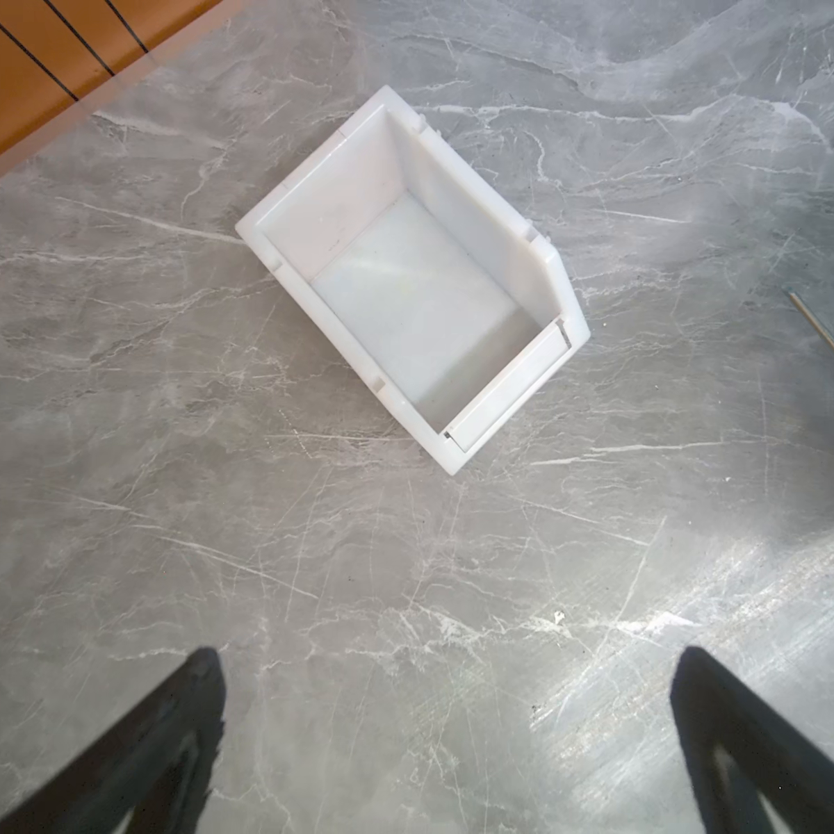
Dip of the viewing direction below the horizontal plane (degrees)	78
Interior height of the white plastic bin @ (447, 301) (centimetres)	8
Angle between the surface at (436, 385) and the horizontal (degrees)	1
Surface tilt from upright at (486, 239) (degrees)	0
